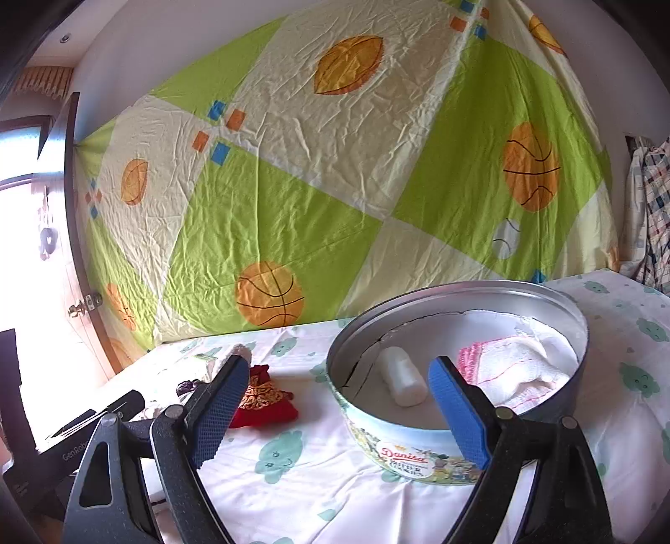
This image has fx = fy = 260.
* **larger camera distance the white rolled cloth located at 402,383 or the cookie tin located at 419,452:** the white rolled cloth
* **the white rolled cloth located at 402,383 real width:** 0.034 m
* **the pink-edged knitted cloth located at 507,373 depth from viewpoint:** 0.175 m
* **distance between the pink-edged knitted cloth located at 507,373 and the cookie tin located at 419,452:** 0.107 m
